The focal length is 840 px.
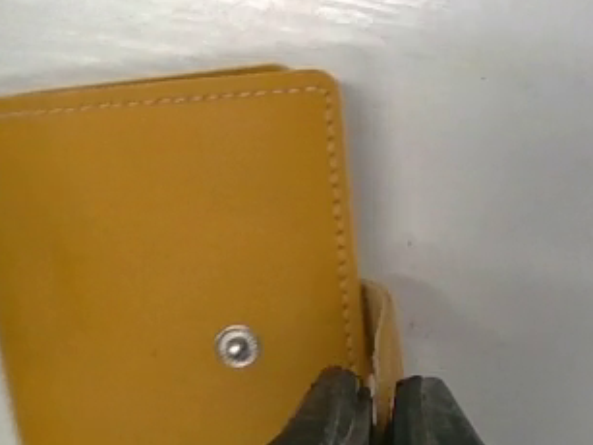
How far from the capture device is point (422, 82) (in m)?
0.173

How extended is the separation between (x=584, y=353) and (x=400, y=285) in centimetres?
4.4

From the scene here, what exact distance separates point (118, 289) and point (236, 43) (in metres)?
0.055

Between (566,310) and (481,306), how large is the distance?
0.019m

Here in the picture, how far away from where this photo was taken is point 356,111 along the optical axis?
0.576ft

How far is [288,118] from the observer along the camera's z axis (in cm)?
16.2

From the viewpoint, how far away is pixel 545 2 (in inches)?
6.58

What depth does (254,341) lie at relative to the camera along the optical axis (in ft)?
0.558

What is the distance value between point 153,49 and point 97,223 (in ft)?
0.124

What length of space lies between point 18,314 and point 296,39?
0.263 ft

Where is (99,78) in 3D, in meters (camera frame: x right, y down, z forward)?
(-0.040, -0.029, 0.181)

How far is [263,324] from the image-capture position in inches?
6.65

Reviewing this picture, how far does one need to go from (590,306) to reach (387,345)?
0.049 m

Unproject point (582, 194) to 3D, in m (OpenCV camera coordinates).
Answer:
(0.061, -0.006, 0.173)

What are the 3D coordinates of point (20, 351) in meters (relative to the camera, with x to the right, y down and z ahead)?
(-0.057, 0.027, 0.180)

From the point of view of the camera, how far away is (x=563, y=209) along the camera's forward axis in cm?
17.4

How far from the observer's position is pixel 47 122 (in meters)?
0.168

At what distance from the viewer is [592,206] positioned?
6.83 inches
